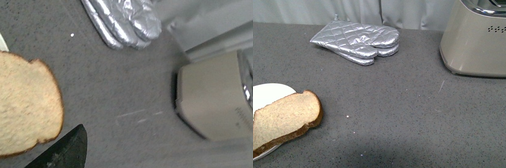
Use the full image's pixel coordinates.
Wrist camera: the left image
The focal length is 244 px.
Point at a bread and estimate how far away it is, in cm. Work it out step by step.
Pixel: (4, 101)
Opposite edges: (15, 54), (15, 154)
Apparent size = 154 - 54 = 100 px
Real size: about 10.0 cm
Depth = focal length * real size / apparent size = 244 * 10.0 / 100 = 24.4 cm
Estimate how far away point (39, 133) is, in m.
0.24
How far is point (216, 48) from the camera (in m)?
0.75
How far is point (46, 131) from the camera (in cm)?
25.2
